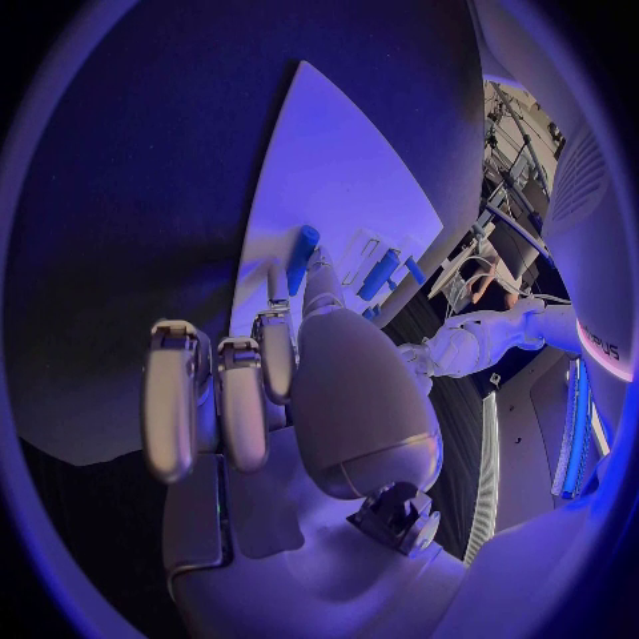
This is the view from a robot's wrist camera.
Question: what is distance between the small blue peg seen at (302, 257) and the point at (238, 201)
I need it in millimeters. No need to be exact.
Answer: Roughly 58 mm.

Question: Find the distance between the small blue peg seen at (302, 257) and the camera. I need it in millimeters. No need to be exact.
Answer: 131 mm, roughly.

Question: Going by depth from the camera, is the point at (238, 201) the nearer one relative to the point at (457, 237)? (Y/N)
Answer: Y

Question: what depth is the point at (429, 195) at
I need it in millimeters. No need to be exact.
Answer: Looks like 189 mm.

Question: Checking: how far is the point at (314, 157) from my camera right now? I need it in millimeters. No need to be exact.
Answer: Somewhere near 88 mm.

Question: distance from the point at (265, 273) to the point at (429, 195)? I need it in millimeters. No need to be exact.
Answer: Just about 226 mm.

